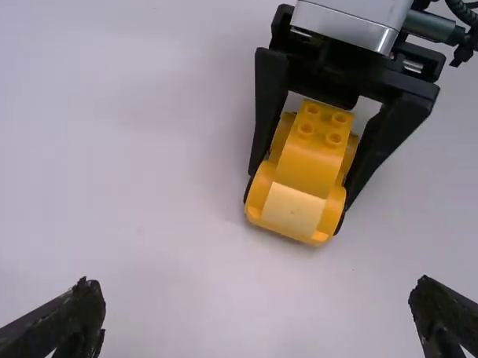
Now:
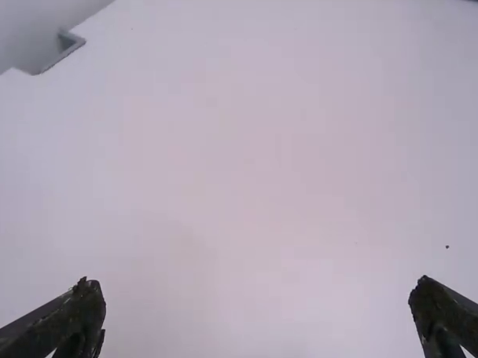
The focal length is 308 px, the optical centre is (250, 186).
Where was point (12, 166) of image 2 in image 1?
out of view
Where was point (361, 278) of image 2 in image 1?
[235, 239]
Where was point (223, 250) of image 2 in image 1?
[87, 242]
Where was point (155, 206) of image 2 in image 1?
[3, 213]
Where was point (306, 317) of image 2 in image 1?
[181, 290]
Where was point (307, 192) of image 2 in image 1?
[176, 166]
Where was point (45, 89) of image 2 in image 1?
out of view
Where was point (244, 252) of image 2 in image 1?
[110, 240]
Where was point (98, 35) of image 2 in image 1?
out of view
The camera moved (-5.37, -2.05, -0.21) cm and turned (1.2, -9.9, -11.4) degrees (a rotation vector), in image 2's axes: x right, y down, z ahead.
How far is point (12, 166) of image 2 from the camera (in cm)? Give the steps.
Match in image 1: out of view, so can't triangulate
Depth ≈ 22.9 cm
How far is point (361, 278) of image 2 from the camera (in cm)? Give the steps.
Match in image 1: (235, 239)
Lens distortion: small
Without the rotation = (235, 239) rotated by (-1.2, 9.9, 11.4) degrees = (277, 247)
Disparity in x = 277 - 361 = -84 px
Pixels from centre = 277 - 250 = 27 px
Depth = (focal length · move right - pixels from centre · move ahead) / disparity = (308 · (-5.37) - 27 · (-0.21)) / (-84) = (-1653.96 - (-5.67)) / (-84) = -1648.29 / (-84) = 19.6 cm
